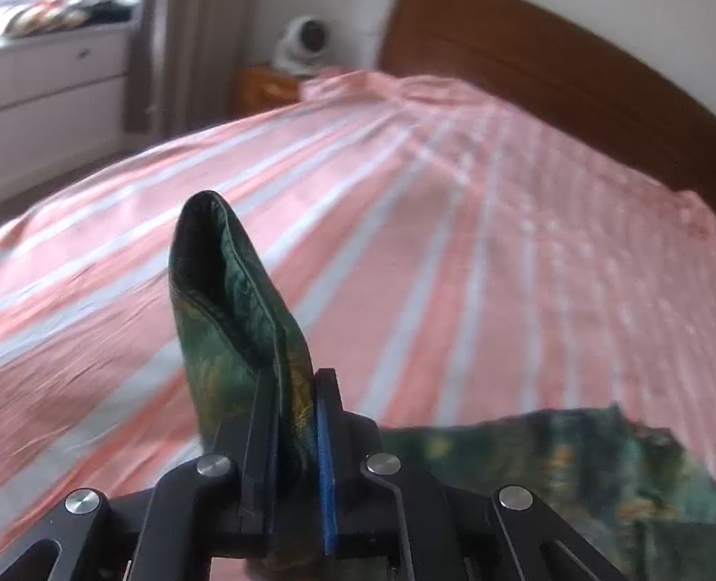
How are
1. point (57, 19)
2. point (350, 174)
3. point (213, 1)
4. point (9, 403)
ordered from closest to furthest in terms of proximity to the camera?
point (9, 403) → point (350, 174) → point (57, 19) → point (213, 1)

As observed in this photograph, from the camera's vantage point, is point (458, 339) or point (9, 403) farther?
point (458, 339)

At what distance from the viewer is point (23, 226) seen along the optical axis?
0.48 metres

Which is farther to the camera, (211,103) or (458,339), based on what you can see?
(211,103)

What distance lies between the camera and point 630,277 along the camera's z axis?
98.5cm

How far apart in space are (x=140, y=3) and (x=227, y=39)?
1.774ft

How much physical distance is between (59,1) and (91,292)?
201.3 centimetres

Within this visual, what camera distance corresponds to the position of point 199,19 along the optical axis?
158.8cm

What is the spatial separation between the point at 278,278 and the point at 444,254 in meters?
0.32

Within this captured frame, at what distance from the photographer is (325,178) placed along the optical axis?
0.78 meters

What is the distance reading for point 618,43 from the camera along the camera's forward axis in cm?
141.2

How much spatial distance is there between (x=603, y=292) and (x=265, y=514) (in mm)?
970

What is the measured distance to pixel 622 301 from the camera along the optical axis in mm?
858

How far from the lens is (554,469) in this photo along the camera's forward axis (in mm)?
394

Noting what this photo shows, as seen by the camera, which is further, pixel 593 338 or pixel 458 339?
pixel 593 338

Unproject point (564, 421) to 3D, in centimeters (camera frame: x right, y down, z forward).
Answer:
(25.1, 15.6, 45.2)

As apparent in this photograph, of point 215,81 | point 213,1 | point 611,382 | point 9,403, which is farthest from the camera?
point 215,81

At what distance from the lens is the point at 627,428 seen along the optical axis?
0.48 meters

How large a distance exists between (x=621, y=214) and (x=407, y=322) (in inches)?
46.69

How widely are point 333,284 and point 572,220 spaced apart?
90.0 cm

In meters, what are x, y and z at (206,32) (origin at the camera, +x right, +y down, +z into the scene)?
(-0.683, -1.233, 1.673)

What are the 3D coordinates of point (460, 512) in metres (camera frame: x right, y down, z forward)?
(0.020, 0.040, 0.069)

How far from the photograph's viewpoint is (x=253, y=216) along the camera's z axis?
0.62 m
